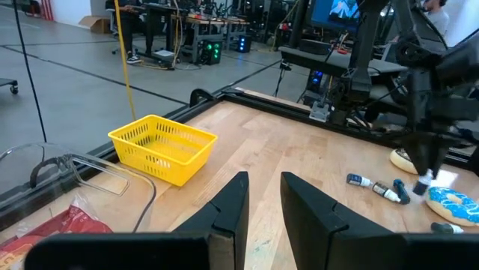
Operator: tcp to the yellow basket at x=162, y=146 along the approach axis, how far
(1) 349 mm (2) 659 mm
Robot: 1
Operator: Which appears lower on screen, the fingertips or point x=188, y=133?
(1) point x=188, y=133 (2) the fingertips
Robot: 2
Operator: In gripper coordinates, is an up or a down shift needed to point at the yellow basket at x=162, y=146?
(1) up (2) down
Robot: 2
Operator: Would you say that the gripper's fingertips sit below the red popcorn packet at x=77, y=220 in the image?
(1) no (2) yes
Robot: 1
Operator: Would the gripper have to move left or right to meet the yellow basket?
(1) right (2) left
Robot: 2
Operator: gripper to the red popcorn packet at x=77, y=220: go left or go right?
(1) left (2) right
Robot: 1
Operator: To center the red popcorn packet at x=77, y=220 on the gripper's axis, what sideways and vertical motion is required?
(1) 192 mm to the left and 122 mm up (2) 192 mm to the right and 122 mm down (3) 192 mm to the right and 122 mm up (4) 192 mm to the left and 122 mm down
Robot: 4
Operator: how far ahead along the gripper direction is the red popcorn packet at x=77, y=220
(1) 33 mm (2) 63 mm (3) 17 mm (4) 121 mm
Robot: 4
